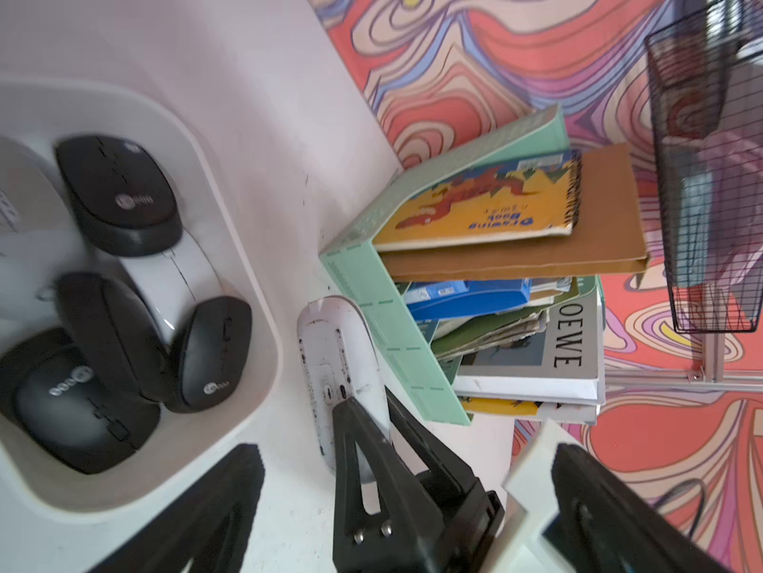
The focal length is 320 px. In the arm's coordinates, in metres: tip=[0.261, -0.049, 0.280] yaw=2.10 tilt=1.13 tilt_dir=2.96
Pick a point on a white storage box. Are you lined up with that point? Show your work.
White storage box: at (39, 112)
Where the gripper would land if lowered straight down: (138, 416)
Gap right in the picture ≈ -0.089 m
Gap up in the picture ≈ 0.184 m
Picture right, in the arm's axes = (cos(yaw), sin(yaw)) = (cos(2.10), sin(2.10)) = (-0.505, 0.863)
Picture up, in the arm's axes = (-sin(yaw), cos(yaw)) = (-0.863, -0.505)
Move = gap right · picture right + gap up · picture up = -0.089 · (-0.505, 0.863) + 0.184 · (-0.863, -0.505) = (-0.114, -0.170) m
Target = tip + move = (0.261, -0.049) + (-0.114, -0.170) = (0.147, -0.219) m
Distance to move = √((-0.114)² + (-0.170)²) = 0.205 m
Lined up (within 0.02 m)? 0.205 ≥ 0.02, so no
